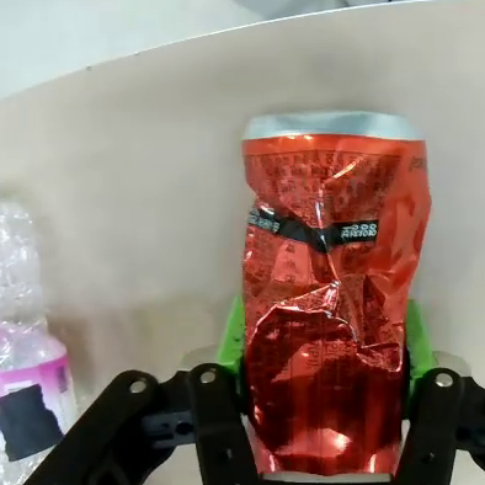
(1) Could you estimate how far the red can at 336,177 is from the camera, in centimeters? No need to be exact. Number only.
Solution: 11
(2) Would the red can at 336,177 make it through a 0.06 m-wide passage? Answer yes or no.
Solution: yes
